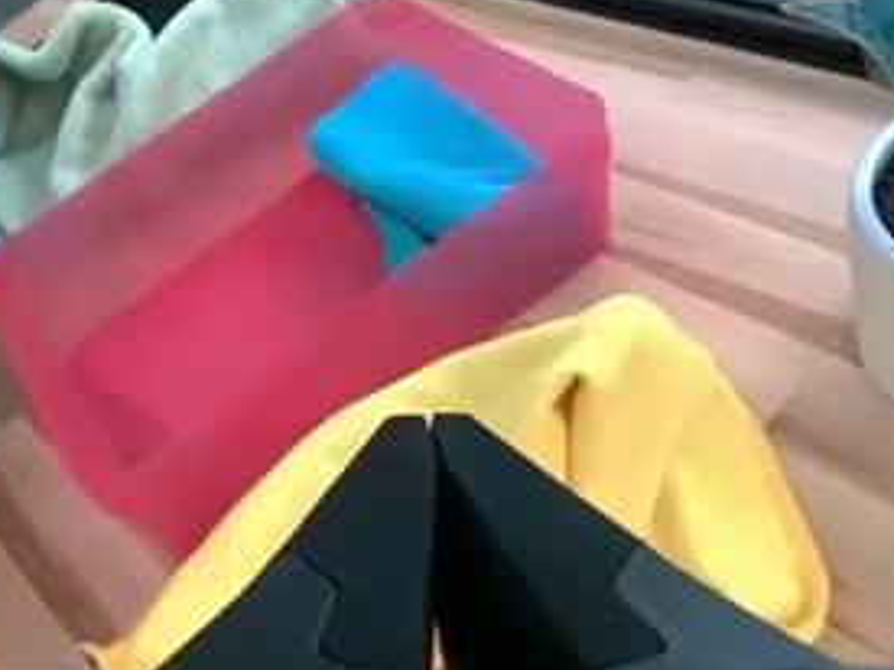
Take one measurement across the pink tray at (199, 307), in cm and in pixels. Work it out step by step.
True span ~ 25.5 cm
Opposite edges: (47, 432), (547, 74)
Apparent span = sqrt((547 - 47)**2 + (432 - 74)**2) = 615 px
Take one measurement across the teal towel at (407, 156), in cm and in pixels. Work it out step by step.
True span ~ 7.0 cm
Opposite edges: (354, 194), (474, 110)
Apparent span = sqrt((474 - 354)**2 + (194 - 110)**2) = 146 px
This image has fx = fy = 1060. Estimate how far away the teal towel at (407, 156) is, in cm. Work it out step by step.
Depth = focal length * true span / apparent span = 1060 * 7.0 / 146 = 50.8 cm
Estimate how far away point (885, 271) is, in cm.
32.5
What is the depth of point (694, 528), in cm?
32.6
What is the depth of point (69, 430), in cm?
41.5
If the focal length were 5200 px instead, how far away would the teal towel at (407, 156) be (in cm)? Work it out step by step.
Depth = focal length * true span / apparent span = 5200 * 7.0 / 146 = 249.3 cm
